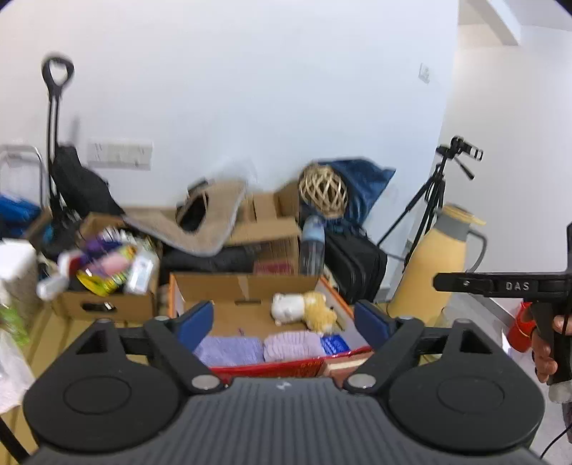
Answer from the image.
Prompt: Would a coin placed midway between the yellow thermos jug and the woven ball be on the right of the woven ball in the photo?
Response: yes

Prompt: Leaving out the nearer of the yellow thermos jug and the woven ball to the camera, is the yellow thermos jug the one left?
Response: no

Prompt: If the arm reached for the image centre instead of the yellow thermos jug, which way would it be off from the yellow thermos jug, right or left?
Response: left

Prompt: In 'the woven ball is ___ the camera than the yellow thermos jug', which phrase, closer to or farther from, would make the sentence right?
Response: farther from

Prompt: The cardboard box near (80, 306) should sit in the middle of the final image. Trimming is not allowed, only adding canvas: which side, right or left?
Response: left

